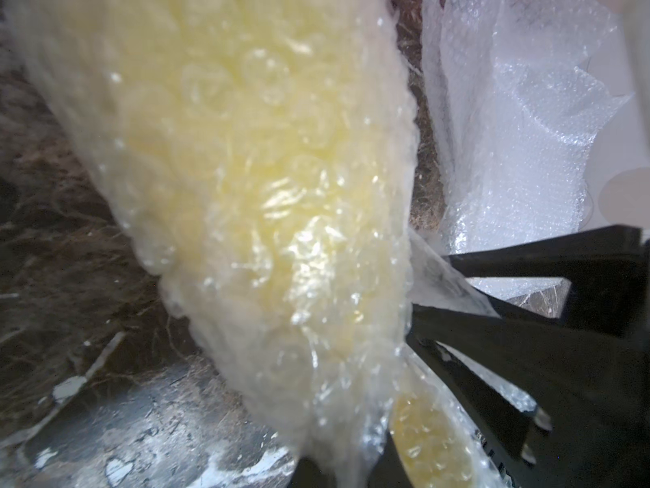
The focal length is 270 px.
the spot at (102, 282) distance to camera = 121 millimeters.
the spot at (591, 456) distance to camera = 61 millimeters.
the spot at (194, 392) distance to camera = 138 millimeters.
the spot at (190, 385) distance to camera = 137 millimeters.
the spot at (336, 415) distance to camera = 72 millimeters.
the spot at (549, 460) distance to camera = 74 millimeters.
